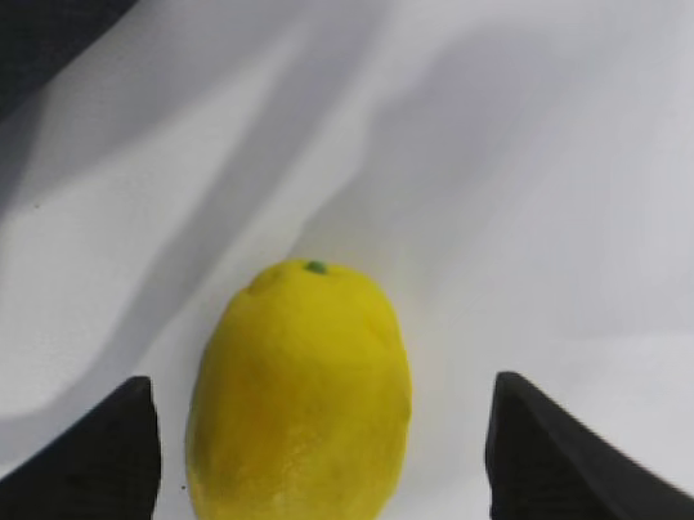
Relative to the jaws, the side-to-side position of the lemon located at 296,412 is 0.4 centimeters to the left.
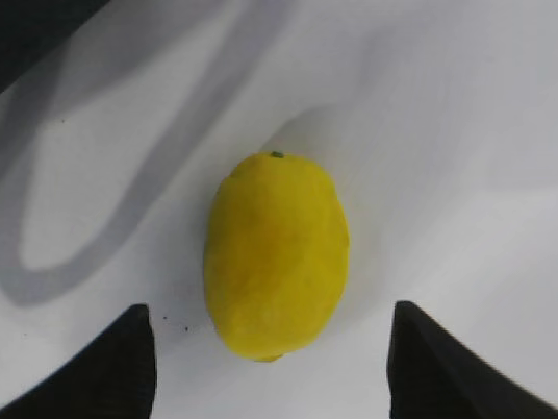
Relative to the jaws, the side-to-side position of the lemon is 0.3 centimeters to the right.
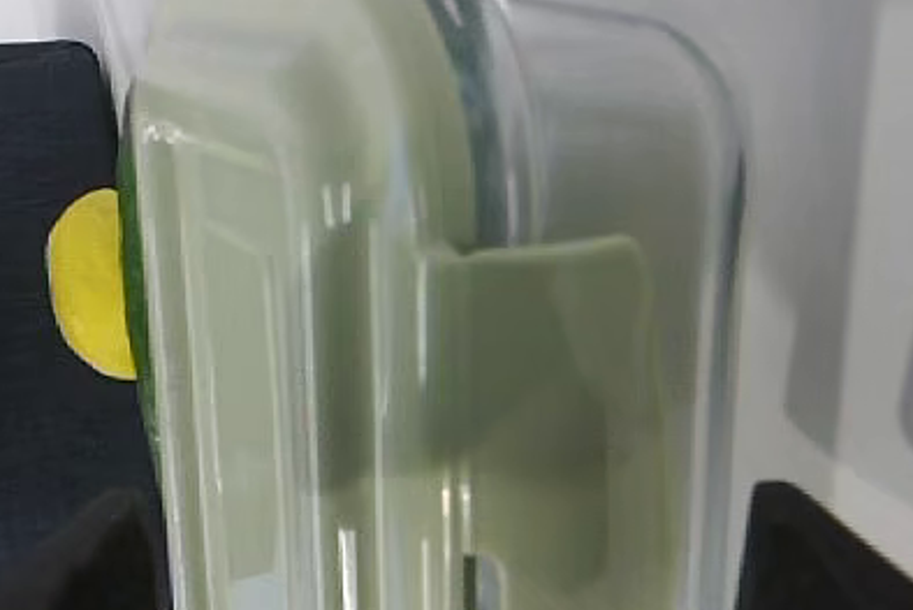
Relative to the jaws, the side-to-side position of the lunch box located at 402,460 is 0.4 centimeters to the left.
